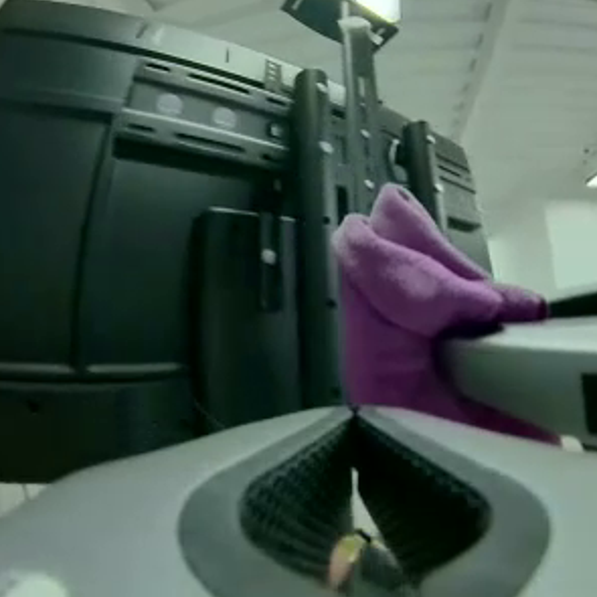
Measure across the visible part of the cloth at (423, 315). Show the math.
Physical span ≈ 8.3 cm
Opposite edges: (342, 319), (550, 309)
Apparent span = √((550 - 342)² + (319 - 309)²) = 208 px
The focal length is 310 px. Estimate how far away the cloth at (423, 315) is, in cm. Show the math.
Depth = focal length · physical span / apparent span = 310 · 8.3 / 208 = 12.4 cm
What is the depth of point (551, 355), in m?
0.074
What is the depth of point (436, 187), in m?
0.467
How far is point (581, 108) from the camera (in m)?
2.272
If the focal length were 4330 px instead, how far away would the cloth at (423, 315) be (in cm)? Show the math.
Depth = focal length · physical span / apparent span = 4330 · 8.3 / 208 = 172.8 cm
